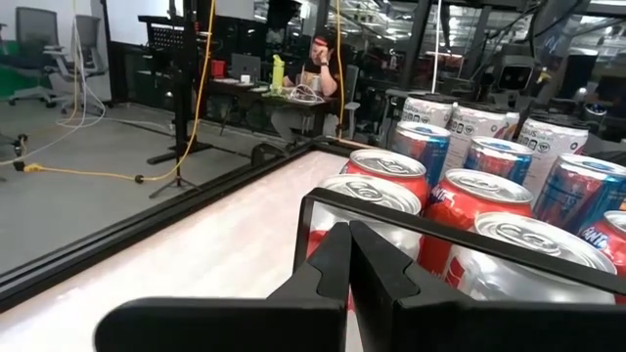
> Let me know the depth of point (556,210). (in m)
around 0.27 metres
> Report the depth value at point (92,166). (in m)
around 2.73 metres
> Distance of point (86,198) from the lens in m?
around 2.22 metres
